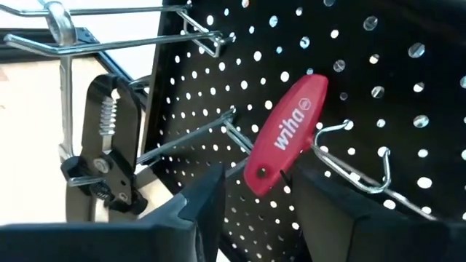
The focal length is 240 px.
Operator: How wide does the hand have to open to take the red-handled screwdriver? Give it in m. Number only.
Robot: 0.027
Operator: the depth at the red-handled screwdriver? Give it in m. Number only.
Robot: 0.125
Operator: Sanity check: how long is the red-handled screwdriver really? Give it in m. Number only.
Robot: 0.076
